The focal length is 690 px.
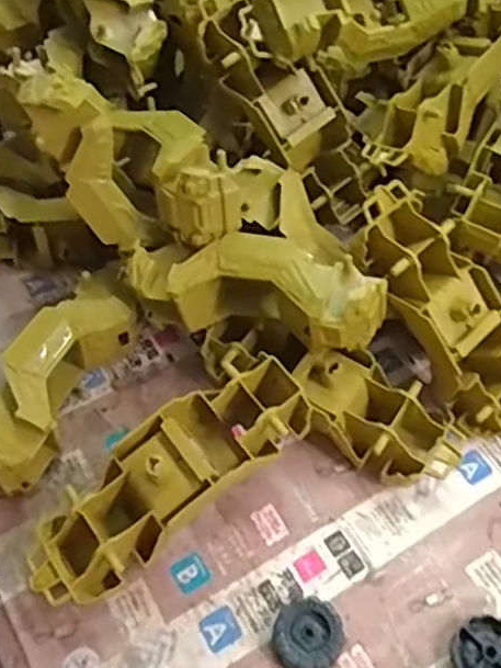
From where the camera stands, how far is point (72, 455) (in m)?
0.46

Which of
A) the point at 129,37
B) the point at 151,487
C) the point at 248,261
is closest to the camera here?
the point at 151,487

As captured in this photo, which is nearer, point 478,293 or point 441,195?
point 478,293

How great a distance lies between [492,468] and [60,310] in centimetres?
30.2

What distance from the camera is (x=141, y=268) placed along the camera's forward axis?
1.446 feet

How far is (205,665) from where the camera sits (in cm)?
39.1

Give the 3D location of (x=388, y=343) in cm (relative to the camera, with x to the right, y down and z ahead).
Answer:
(10.3, 0.7, 51.0)

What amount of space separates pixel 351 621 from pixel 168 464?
140mm

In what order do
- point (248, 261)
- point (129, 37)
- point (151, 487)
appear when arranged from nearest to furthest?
point (151, 487)
point (248, 261)
point (129, 37)

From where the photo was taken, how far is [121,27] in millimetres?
489

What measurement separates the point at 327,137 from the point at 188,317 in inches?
6.67

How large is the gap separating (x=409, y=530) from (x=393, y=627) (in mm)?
59

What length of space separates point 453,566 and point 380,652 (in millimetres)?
68

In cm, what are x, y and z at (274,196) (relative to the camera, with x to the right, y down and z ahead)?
(1.6, -9.3, 46.5)

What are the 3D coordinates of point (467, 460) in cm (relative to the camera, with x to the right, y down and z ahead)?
(14.5, 8.4, 45.8)

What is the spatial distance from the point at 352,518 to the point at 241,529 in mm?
70

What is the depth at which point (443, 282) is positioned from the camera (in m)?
0.43

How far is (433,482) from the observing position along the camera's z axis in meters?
0.45

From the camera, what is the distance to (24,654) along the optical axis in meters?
0.40

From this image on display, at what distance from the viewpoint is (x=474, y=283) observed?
43.7 cm

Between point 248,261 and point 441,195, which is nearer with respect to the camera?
point 248,261

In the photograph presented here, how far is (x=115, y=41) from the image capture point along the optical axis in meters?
0.49

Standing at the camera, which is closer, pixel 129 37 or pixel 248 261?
pixel 248 261
